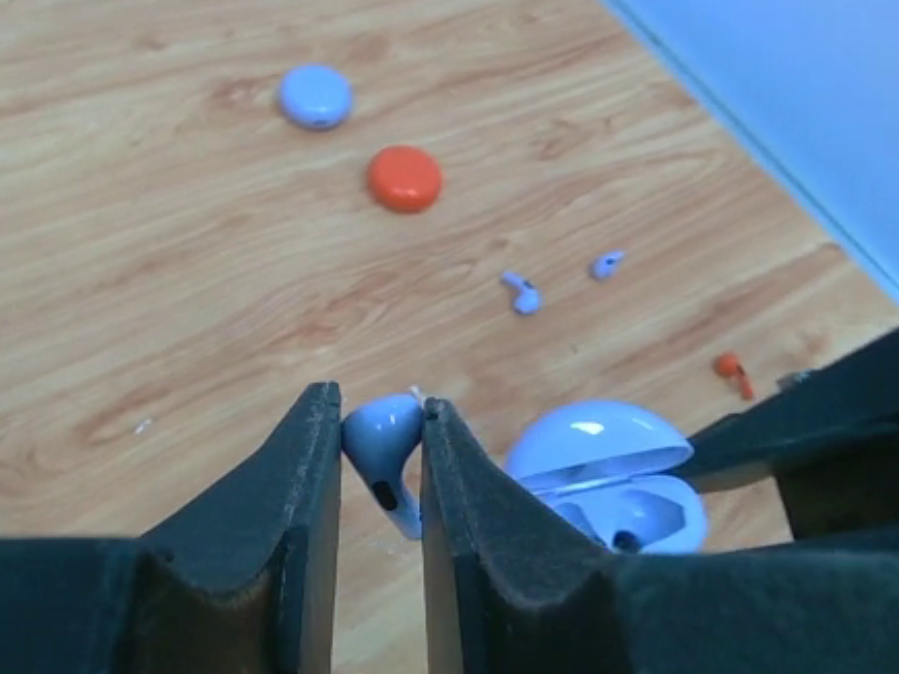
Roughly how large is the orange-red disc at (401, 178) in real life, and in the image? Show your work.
Actual size ≈ 4.8 cm
Endpoints: (368, 178), (441, 178)
Size in pixels = 441 − 368 = 73 px
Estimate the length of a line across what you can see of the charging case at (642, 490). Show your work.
Actual size ≈ 4.7 cm
Endpoints: (546, 416), (704, 539)
Size in pixels = √((704 − 546)² + (539 − 416)²) = 200 px
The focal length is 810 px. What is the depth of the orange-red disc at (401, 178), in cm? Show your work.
Depth = focal length × actual size / size in pixels = 810 × 4.8 / 73 = 53.3 cm
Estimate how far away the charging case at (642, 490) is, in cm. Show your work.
Depth = focal length × actual size / size in pixels = 810 × 4.7 / 200 = 19.0 cm
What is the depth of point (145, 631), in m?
0.039
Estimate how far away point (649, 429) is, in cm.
18.6
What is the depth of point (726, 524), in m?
0.464
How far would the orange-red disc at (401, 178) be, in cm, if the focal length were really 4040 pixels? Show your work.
Depth = focal length × actual size / size in pixels = 4040 × 4.8 / 73 = 265.6 cm
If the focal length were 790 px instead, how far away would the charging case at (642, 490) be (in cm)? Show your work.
Depth = focal length × actual size / size in pixels = 790 × 4.7 / 200 = 18.6 cm
